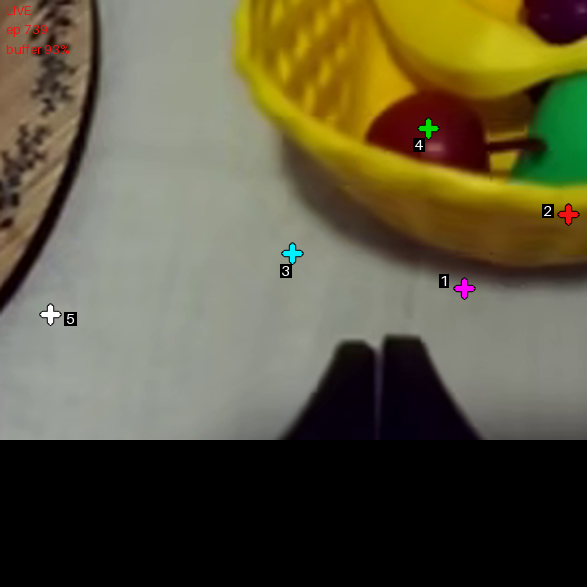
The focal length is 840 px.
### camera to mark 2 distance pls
The depth is 8.2 inches.

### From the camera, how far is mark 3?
Looks like 12.6 inches.

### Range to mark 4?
I'd say 11.0 inches.

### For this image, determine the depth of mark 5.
That's 12.8 inches.

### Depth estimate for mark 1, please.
Maybe 12.1 inches.

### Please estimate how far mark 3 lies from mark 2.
Around 5.3 inches.

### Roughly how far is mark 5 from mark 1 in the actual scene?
My estimate is 6.4 inches.

